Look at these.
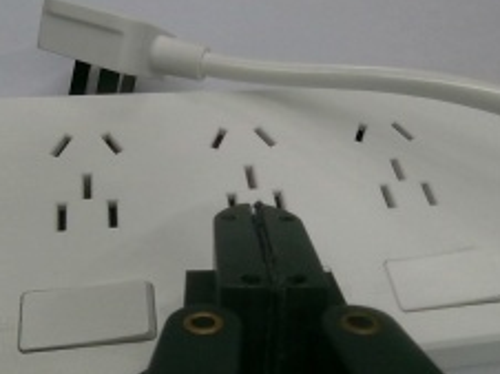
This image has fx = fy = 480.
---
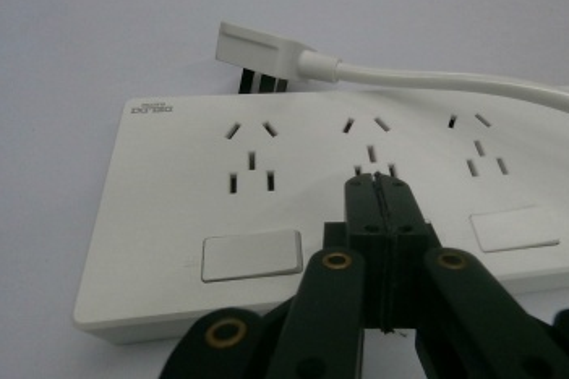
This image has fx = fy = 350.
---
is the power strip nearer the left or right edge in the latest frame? right
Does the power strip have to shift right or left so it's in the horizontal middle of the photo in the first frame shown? left
